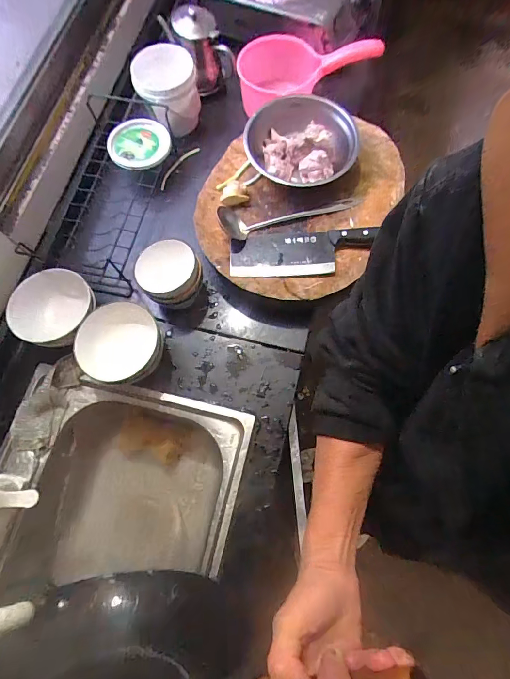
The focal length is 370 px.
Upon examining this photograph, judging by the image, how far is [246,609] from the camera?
22.55 inches

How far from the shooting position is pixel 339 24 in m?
0.777

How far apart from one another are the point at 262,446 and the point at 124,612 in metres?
0.312

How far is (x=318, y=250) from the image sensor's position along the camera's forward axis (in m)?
0.637

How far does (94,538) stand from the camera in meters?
0.715

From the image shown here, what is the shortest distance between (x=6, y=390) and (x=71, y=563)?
1.111ft

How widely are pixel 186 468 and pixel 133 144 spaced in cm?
68.3

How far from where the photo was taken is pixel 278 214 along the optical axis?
2.188ft

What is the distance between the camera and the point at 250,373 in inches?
26.33

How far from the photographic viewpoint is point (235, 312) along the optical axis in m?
0.703

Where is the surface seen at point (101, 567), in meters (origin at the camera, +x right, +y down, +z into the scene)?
(-0.293, 0.435, 0.704)

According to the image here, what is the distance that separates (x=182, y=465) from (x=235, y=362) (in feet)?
0.986

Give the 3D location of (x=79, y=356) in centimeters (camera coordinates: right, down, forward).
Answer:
(-28.3, 2.7, 59.6)

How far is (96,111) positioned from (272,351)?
0.566 metres

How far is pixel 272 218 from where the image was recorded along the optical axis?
66.6 cm

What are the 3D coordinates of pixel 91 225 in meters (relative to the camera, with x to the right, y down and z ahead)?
(-0.308, -0.215, 0.698)

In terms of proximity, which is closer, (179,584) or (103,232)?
(179,584)

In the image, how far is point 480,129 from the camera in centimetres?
155.5

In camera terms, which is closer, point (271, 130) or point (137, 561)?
point (271, 130)

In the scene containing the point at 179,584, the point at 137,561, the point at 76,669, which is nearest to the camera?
the point at 76,669

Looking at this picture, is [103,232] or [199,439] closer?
[103,232]

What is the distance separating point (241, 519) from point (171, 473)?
0.266m

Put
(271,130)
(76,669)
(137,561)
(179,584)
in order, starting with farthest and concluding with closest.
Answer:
(137,561) > (271,130) > (179,584) > (76,669)
